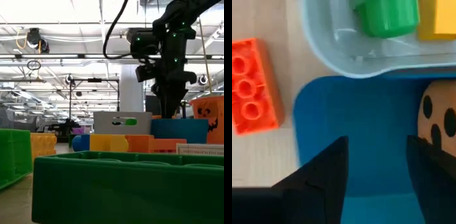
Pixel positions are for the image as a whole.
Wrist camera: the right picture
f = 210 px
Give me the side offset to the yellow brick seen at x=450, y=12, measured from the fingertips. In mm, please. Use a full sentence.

The sideways correction needed to align the end effector with the yellow brick seen at x=450, y=12 is 47 mm to the right.

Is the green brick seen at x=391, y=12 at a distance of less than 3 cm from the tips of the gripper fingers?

no

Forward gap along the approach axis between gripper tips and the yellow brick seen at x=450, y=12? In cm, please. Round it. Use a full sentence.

Only counting the approach direction, the yellow brick seen at x=450, y=12 is forward of the fingertip plane by 5 cm.

